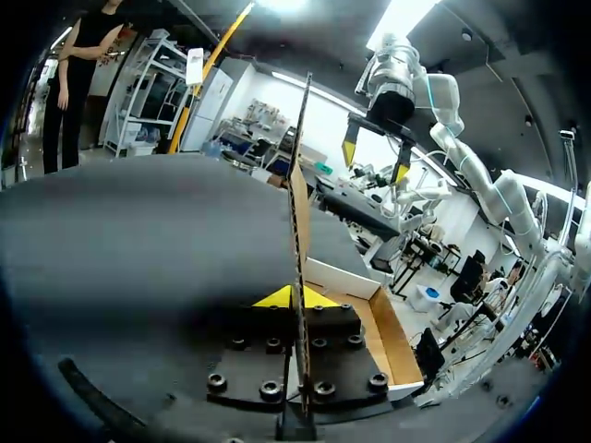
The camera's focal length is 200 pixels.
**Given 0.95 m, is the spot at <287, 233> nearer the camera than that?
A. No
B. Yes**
B

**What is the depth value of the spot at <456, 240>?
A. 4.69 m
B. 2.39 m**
A

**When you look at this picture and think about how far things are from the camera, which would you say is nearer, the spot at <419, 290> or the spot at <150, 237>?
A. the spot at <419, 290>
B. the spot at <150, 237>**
B

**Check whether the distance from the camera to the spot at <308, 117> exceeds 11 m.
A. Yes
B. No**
B

